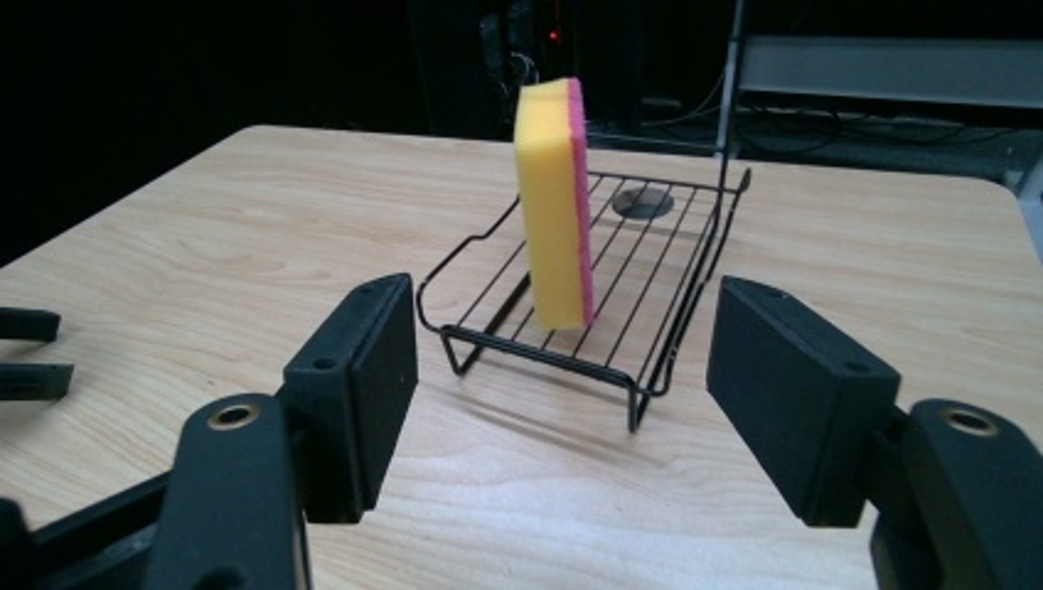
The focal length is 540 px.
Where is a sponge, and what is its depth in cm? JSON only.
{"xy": [549, 124], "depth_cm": 22.9}
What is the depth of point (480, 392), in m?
0.31
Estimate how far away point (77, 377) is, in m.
0.37
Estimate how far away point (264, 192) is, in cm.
55.3
